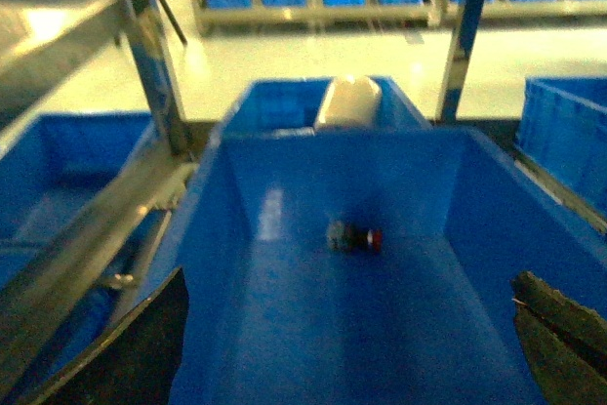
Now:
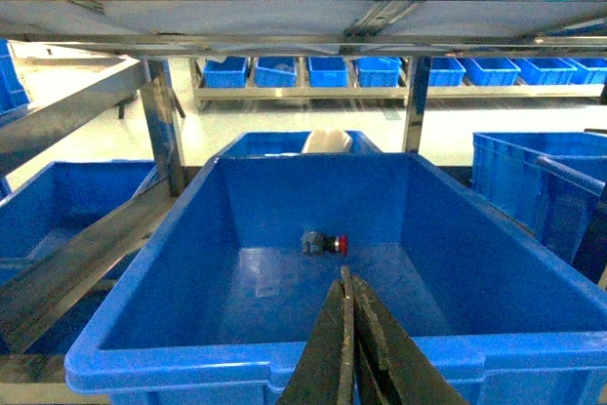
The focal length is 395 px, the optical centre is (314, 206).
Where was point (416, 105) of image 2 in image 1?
[462, 44]
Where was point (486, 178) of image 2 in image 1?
[540, 135]
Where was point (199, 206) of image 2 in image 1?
[198, 224]
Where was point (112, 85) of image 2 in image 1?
[89, 32]
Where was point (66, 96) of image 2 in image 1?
[21, 58]
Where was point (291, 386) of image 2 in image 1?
on the gripper
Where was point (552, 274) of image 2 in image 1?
out of view
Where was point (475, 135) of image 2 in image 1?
[529, 81]
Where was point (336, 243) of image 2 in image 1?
[368, 238]
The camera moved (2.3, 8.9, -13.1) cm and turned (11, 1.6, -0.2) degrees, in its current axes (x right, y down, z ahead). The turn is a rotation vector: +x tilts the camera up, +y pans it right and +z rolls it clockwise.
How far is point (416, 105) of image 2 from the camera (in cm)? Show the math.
Same point in image 1: (462, 44)
Lens distortion: small
Corrected for the turn = (462, 44) rotated by (-11, -1.6, 0.2) degrees = (442, 129)
Disparity in x = 442 - 416 = 26 px
Pixels from centre = 442 - 314 = 128 px
Depth = (focal length · move right - pixels from centre · move ahead) / disparity = (395 · 2.3 - 128 · (-13.1)) / 26 = (908.5 - (-1676.8)) / 26 = 2585.3 / 26 = 99.4 cm
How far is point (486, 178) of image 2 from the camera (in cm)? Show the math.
Same point in image 1: (540, 135)
Lens distortion: small
Corrected for the turn = (540, 135) rotated by (-11, -1.6, 0.2) degrees = (522, 213)
Disparity in x = 522 - 486 = 36 px
Pixels from centre = 522 - 314 = 208 px
Depth = (focal length · move right - pixels from centre · move ahead) / disparity = (395 · 2.3 - 208 · (-13.1)) / 36 = (908.5 - (-2724.8)) / 36 = 3633.3 / 36 = 100.9 cm
